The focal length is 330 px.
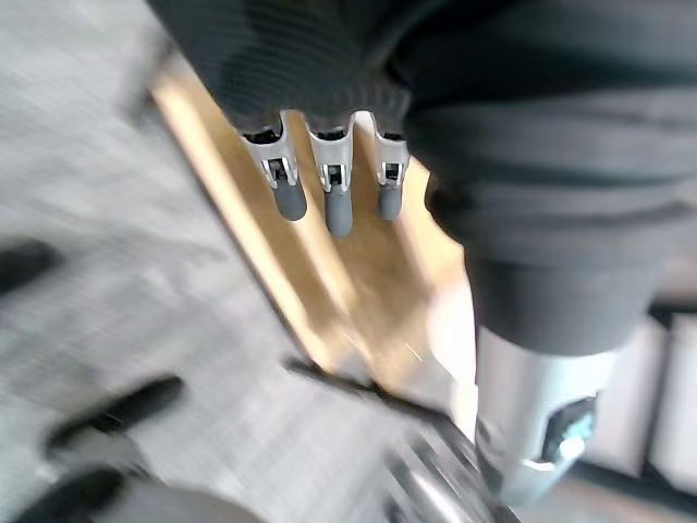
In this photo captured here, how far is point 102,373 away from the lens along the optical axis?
46.8cm

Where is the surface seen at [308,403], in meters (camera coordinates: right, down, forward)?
(-0.108, 0.287, 0.702)

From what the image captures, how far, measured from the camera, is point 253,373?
0.617 meters

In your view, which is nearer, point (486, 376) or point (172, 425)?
point (486, 376)

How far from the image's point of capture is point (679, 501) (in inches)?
8.29

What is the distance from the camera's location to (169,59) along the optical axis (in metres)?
0.365

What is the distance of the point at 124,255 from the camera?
489mm

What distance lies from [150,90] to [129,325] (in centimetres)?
33.1

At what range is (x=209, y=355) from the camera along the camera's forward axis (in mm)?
565

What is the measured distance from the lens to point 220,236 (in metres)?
0.578

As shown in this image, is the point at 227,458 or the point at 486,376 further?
the point at 227,458

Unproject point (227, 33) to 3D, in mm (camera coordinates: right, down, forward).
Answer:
(-25, -45, 62)

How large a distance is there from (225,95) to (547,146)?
0.251ft

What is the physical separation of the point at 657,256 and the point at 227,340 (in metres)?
0.618

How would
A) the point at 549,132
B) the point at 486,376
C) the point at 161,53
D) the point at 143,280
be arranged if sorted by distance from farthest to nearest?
the point at 143,280 > the point at 161,53 > the point at 486,376 > the point at 549,132

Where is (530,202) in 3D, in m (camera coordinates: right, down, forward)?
(0.026, -0.010, 0.049)

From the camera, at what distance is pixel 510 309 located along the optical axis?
61mm

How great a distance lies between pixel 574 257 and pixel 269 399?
67.6 centimetres

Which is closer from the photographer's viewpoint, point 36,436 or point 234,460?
point 36,436

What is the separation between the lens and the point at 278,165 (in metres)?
0.140

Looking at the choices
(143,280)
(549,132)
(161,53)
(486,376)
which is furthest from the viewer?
(143,280)

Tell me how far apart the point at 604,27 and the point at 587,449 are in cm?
31.8

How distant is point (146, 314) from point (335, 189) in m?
0.483
